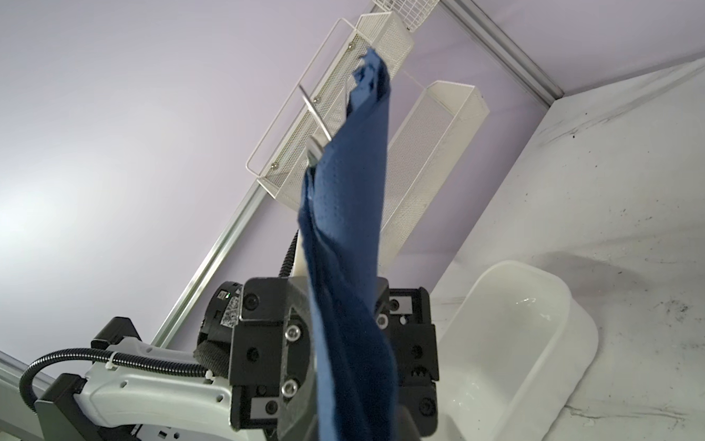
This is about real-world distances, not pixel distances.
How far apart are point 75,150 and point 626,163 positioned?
87.3 centimetres

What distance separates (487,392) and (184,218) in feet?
1.900

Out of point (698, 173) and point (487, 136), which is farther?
point (487, 136)

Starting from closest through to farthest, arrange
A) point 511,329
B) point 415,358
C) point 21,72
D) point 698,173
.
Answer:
point 415,358, point 698,173, point 511,329, point 21,72

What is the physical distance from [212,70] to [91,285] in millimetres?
436

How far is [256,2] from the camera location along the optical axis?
65.2cm

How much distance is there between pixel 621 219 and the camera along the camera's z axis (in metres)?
0.422

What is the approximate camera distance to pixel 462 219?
755mm

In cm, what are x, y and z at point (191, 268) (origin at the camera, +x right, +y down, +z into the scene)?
(-31.1, 8.7, 68.7)

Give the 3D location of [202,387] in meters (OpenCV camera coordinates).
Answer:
(-0.128, 0.134, 0.305)

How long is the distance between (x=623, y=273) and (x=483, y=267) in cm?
24.1

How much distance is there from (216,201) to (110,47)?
0.995 feet

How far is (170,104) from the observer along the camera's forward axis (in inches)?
25.58

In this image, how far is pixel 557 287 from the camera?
0.367 metres

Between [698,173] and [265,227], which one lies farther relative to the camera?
[265,227]

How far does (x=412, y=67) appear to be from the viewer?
2.337ft

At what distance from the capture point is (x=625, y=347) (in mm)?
337

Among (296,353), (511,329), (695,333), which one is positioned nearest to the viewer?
(296,353)

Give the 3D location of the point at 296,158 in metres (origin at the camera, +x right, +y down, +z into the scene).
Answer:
(-0.105, -0.109, 0.670)

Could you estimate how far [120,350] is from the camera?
13.59 inches

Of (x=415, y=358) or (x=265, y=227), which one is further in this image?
(x=265, y=227)

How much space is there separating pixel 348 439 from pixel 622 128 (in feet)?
2.005

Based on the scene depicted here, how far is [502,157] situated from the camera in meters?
0.752
